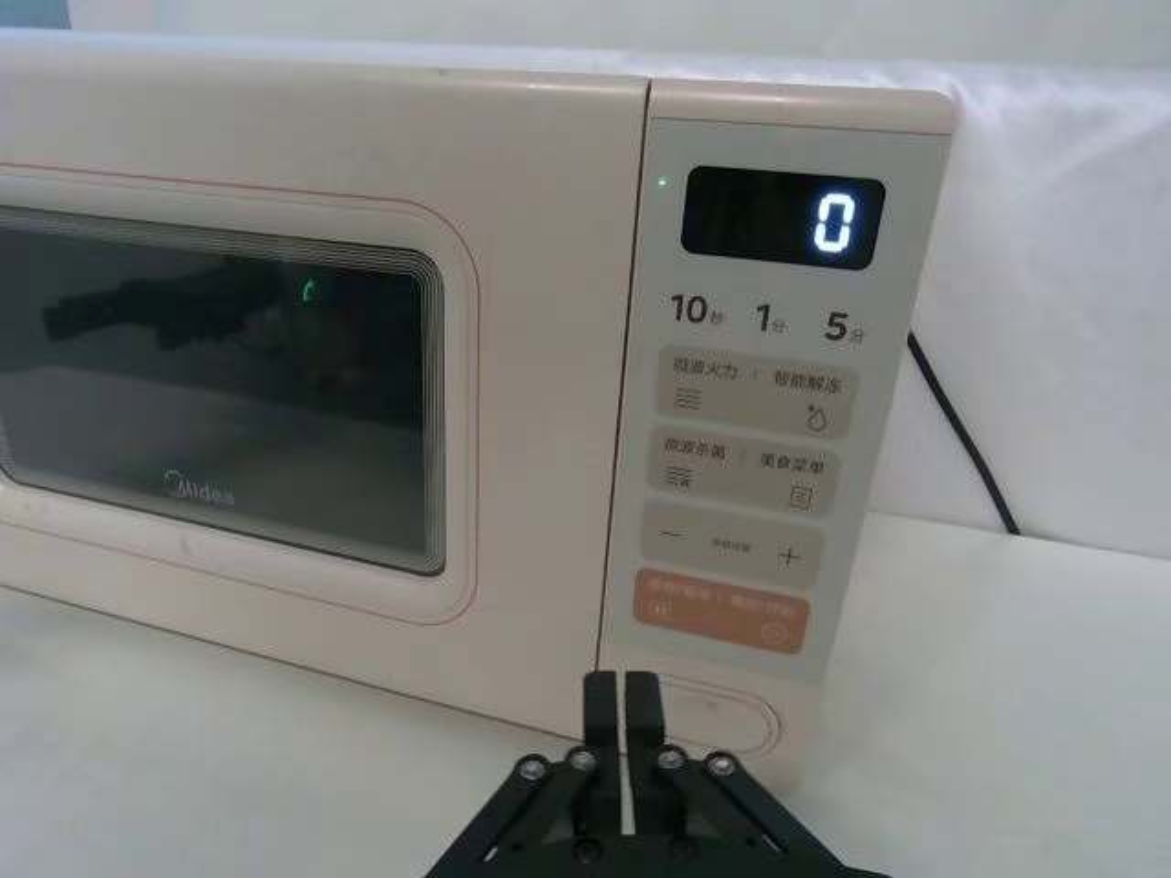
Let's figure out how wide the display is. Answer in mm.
23
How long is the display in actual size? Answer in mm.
51
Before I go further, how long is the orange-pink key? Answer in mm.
57
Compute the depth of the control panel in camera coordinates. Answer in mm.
221
